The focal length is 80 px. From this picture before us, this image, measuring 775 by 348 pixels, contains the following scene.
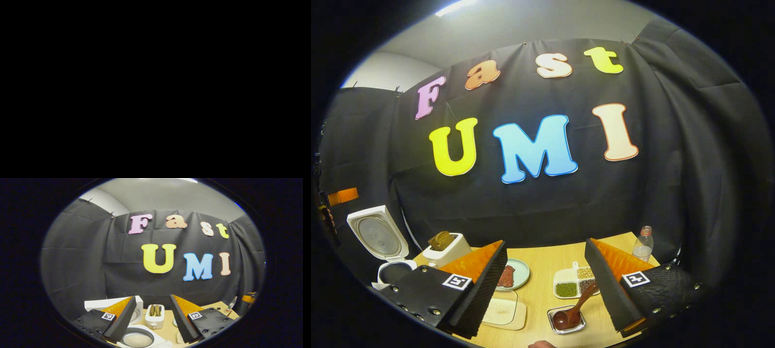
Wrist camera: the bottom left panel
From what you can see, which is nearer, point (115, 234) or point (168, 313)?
point (168, 313)

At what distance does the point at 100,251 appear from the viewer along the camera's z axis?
75.4cm

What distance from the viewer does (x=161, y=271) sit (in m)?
0.748

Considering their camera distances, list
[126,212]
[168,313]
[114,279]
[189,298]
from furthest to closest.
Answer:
[126,212], [114,279], [189,298], [168,313]

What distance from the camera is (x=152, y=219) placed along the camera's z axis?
2.643 feet

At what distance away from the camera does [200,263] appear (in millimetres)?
674

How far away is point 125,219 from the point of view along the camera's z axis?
33.33 inches

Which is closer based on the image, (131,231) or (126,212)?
(131,231)

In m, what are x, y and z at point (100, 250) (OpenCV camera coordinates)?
(-0.618, -0.183, 0.749)

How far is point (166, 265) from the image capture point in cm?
74.6

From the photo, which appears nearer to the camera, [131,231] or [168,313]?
[168,313]

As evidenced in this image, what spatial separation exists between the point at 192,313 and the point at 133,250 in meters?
0.810

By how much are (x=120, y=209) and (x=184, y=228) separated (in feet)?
7.018

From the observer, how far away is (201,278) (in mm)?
667

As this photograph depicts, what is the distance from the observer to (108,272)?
2.658 ft

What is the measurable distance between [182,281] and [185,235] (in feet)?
1.890

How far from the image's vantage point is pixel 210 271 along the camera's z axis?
644mm

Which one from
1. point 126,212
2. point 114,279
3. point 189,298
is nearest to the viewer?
point 189,298

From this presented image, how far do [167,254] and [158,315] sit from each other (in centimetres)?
63.3

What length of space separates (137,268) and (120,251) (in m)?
0.306

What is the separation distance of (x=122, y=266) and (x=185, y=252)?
70.4 centimetres

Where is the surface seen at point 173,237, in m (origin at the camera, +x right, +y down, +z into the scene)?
(0.247, -0.321, 0.756)

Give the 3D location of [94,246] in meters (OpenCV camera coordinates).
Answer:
(-0.644, -0.228, 0.666)
